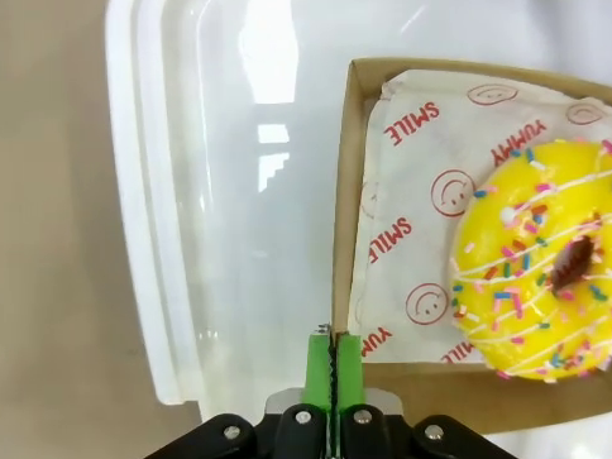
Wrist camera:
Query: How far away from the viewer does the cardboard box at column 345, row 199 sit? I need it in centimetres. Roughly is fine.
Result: Roughly 16 centimetres.
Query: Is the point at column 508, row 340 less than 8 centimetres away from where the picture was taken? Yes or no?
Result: No.
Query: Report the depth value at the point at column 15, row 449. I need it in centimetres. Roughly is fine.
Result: Roughly 21 centimetres.
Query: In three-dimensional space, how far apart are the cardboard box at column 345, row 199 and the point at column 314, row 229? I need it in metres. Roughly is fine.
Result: Roughly 0.02 metres.
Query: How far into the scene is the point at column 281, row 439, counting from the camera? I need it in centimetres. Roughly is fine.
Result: Roughly 9 centimetres.
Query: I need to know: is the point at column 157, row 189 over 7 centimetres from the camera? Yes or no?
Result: Yes.
